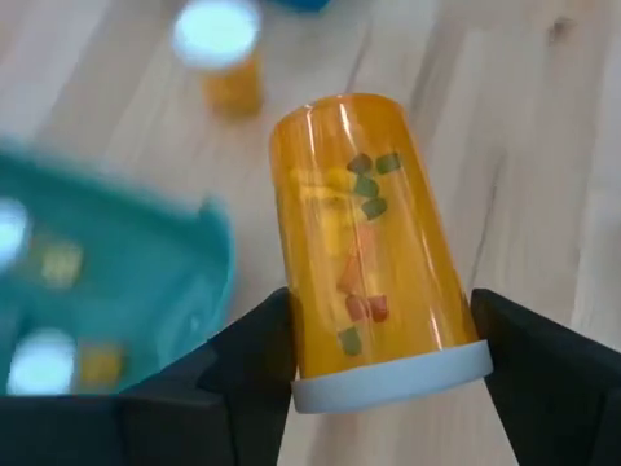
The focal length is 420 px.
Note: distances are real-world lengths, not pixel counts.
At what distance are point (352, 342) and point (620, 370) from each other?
0.04 metres

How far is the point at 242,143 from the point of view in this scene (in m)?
0.29

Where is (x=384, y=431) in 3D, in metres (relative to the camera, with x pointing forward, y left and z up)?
(0.241, -0.044, -0.117)

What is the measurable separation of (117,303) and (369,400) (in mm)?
226

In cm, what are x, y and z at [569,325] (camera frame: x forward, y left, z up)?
(25.6, -16.9, -6.0)

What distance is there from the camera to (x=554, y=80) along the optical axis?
30.5 cm

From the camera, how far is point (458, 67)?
308mm

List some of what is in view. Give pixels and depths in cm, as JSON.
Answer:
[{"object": "orange medicine bottle", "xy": [366, 246], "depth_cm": 8.7}]

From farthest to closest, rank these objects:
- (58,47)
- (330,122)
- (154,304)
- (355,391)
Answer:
(58,47) > (154,304) > (330,122) > (355,391)

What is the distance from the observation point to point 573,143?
291mm

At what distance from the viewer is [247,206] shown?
0.915 ft

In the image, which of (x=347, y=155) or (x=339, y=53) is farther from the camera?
(x=339, y=53)

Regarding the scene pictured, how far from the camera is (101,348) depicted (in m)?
0.25

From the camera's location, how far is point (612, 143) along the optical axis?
11.46 inches

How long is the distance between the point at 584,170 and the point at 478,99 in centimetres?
9.3

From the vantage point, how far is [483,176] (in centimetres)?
28.4

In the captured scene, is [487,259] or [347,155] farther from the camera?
[487,259]
